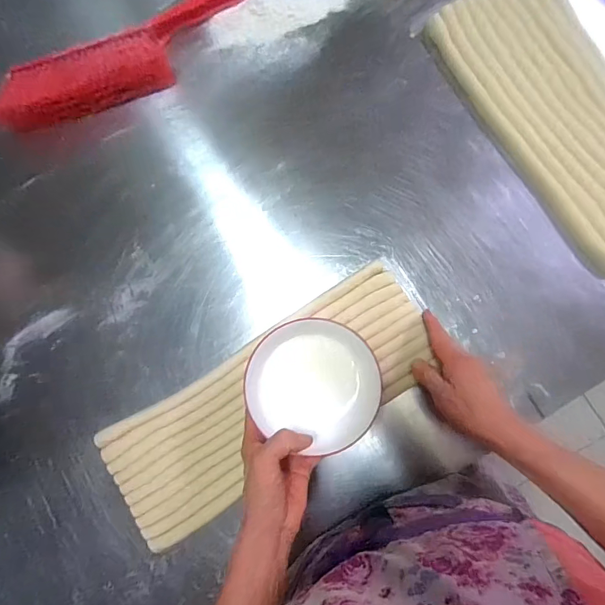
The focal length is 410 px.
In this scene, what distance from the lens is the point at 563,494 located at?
34.7cm

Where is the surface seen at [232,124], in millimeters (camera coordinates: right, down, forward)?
(-99, -255, 596)

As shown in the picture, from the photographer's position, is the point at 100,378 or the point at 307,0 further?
the point at 307,0

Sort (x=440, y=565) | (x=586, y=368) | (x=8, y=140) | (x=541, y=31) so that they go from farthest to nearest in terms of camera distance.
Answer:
(x=8, y=140) > (x=541, y=31) > (x=586, y=368) > (x=440, y=565)

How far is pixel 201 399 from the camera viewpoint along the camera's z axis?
535 millimetres

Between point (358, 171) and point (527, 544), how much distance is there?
48.1 centimetres

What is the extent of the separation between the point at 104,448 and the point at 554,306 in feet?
1.982

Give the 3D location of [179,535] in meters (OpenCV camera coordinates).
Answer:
(-0.152, 0.289, 0.503)

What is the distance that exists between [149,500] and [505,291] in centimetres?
52.5

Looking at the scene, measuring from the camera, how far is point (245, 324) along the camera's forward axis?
1.799 feet

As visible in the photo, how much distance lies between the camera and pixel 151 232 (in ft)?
1.920

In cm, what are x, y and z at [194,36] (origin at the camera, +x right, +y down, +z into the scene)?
(-15.8, -39.2, 61.6)

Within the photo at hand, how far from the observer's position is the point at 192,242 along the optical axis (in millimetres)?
574

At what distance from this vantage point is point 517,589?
203mm

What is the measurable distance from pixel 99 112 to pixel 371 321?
0.486 meters

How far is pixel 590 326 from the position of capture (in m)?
0.501

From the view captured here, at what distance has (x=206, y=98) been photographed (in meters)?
0.603

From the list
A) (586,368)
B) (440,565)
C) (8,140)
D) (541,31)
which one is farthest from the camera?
(8,140)

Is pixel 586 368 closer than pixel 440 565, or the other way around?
pixel 440 565

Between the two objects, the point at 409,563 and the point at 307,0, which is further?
the point at 307,0

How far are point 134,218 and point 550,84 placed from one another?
60.4 centimetres

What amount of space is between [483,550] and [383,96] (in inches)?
22.35

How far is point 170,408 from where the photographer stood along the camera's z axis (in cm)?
53.7
